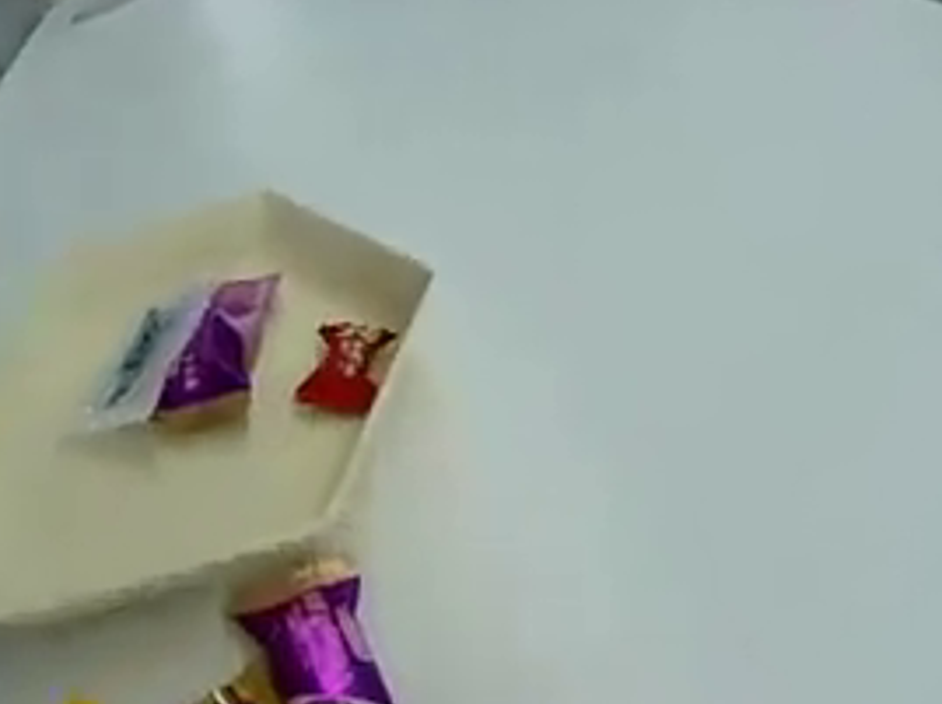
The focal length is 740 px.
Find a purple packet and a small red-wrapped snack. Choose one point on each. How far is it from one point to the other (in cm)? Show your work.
Purple packet: pixel (208, 380), depth ≈ 24.9 cm
Small red-wrapped snack: pixel (341, 383), depth ≈ 25.5 cm
Gap across the image ≈ 4.9 cm
Depth gap = 25.5 - 24.9 = 0.6 cm
Distance = sqrt(gap across the image^2 + depth gap^2) = sqrt(4.9^2 + 0.6^2) = 4.9 cm
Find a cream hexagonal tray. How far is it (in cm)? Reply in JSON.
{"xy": [61, 520], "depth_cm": 23.0}
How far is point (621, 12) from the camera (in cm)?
61.8
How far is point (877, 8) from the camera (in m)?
0.704
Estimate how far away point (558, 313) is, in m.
0.301
